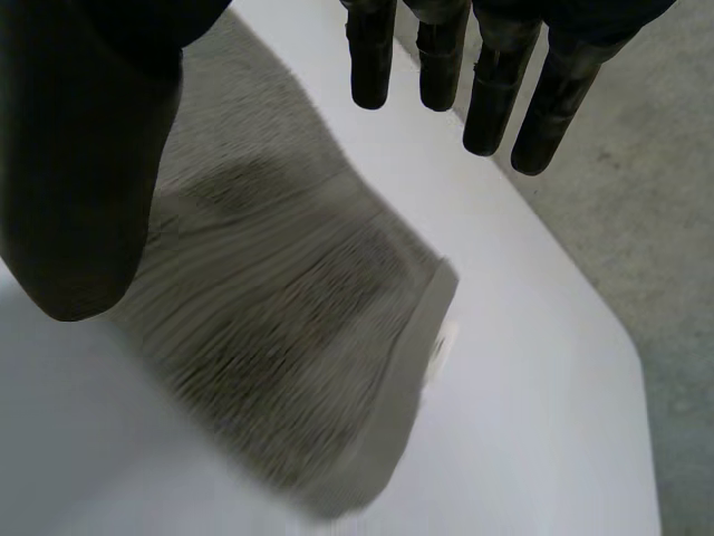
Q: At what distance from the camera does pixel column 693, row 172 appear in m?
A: 0.489 m
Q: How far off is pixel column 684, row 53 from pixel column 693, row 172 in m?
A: 0.127 m
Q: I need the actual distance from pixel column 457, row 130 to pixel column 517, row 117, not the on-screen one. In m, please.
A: 0.075 m
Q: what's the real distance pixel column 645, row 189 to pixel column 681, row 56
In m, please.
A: 0.142 m
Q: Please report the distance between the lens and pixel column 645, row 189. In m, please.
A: 0.516 m
